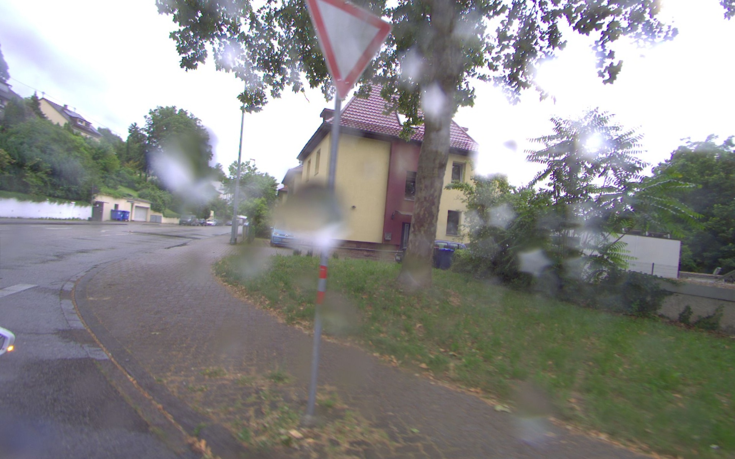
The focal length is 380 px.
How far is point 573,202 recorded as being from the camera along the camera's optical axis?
10.8 m

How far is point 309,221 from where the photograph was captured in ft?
83.5

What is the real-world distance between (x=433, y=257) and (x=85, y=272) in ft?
23.9

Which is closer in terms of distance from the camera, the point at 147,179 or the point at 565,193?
the point at 565,193

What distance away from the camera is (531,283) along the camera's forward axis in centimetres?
1175

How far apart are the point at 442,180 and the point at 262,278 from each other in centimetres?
424

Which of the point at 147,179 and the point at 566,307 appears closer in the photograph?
the point at 566,307

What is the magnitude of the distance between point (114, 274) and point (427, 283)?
649cm

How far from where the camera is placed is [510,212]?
11960 mm

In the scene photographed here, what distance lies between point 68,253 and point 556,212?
13482mm

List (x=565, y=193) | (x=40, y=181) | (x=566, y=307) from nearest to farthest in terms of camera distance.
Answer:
(x=566, y=307)
(x=565, y=193)
(x=40, y=181)

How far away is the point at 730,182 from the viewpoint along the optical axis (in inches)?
1182

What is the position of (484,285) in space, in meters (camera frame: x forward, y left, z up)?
(10.83, -3.30, -1.26)

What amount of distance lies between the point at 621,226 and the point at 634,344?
590 cm

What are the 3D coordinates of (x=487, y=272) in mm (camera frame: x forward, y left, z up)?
(13835, -4342, -1152)

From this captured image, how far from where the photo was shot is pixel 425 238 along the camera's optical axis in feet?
24.3

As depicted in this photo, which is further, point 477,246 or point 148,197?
point 148,197

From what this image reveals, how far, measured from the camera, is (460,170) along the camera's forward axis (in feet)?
79.7

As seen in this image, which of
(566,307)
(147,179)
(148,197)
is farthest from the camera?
(147,179)

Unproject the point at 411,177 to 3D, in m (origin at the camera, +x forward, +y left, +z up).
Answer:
(22.62, -2.52, 3.58)

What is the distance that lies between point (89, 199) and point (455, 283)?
41181 millimetres

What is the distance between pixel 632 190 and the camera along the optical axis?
10.5m

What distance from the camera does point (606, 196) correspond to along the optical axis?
371 inches
